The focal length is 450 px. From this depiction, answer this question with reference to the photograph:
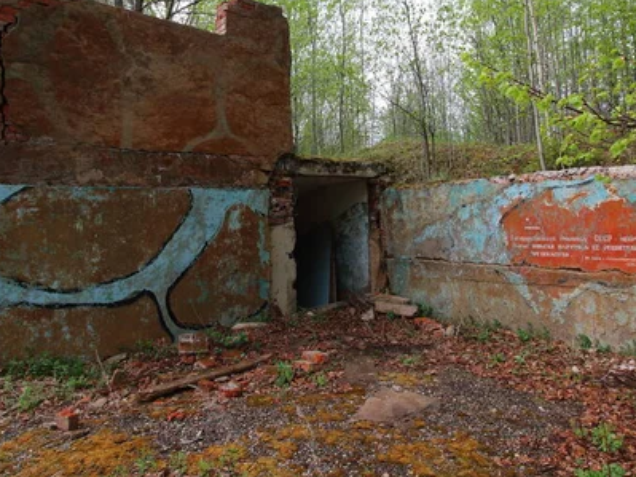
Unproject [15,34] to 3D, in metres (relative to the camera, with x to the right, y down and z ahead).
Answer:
(-3.03, -2.05, 4.56)

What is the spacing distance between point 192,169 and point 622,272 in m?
4.86

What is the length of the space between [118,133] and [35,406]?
285 centimetres

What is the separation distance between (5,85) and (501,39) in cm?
880

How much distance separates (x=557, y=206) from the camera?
492 cm

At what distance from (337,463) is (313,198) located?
6.14 m

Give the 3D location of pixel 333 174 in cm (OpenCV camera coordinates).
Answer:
(25, -96, 678)

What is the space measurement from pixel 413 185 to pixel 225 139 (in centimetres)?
278

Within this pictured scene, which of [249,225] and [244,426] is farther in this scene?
[249,225]

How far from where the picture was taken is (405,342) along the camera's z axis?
5646mm

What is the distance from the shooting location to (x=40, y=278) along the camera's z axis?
183 inches

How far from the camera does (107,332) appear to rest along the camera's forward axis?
503cm

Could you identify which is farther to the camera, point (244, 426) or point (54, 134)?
point (54, 134)

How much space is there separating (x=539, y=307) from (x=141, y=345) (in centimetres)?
455

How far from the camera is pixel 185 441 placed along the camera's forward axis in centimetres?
331

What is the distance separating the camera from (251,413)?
12.1 ft

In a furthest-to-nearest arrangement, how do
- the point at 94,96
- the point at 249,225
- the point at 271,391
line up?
the point at 249,225
the point at 94,96
the point at 271,391

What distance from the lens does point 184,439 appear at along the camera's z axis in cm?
333

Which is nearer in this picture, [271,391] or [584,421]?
[584,421]

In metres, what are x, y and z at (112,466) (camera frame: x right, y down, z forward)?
(-1.31, 1.46, 3.00)

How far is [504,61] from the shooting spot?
441 inches

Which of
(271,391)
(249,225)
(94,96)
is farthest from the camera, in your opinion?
(249,225)

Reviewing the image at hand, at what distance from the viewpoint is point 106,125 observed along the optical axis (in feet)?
16.6
